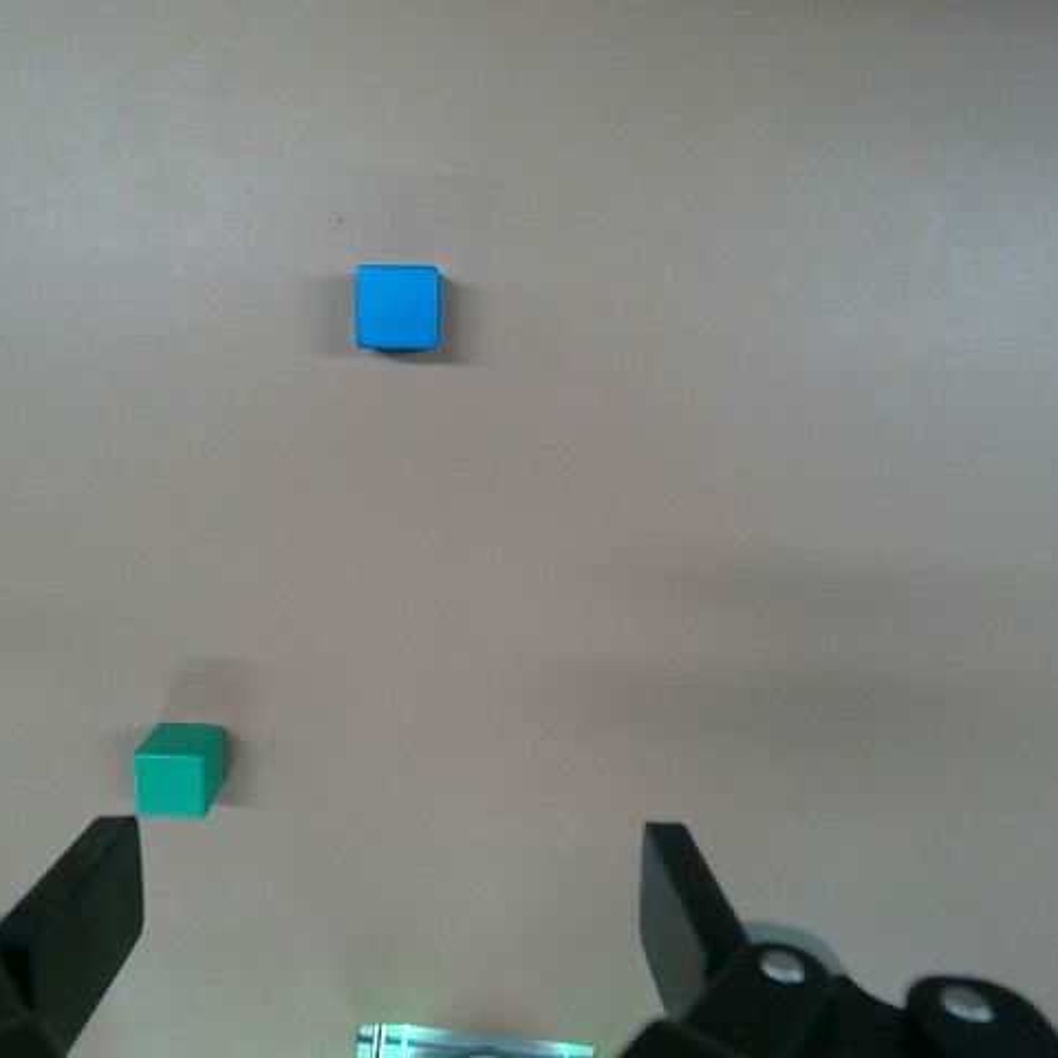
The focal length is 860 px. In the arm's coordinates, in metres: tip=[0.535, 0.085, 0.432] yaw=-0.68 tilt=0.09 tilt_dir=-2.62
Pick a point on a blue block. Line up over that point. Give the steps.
Blue block: pixel (395, 296)
Where the gripper would land: (454, 494)
Error right in the image ≈ -0.032 m
Error up in the image ≈ 0.131 m
Image right, in the arm's axes = (cos(yaw), sin(yaw)) = (cos(-0.68), sin(-0.68)) = (0.778, -0.629)
Image up, in the arm's axes = (-sin(yaw), cos(yaw)) = (0.629, 0.778)
Move = error right * image right + error up * image up = -0.032 * (0.778, -0.629) + 0.131 * (0.629, 0.778) = (0.058, 0.122) m
Goal = tip + move = (0.535, 0.085) + (0.058, 0.122) = (0.593, 0.207) m
Distance to move = sqrt(0.058^2 + 0.122^2) = 0.135 m
Already lined up (within 0.02 m)? 0.135 >= 0.02, so no
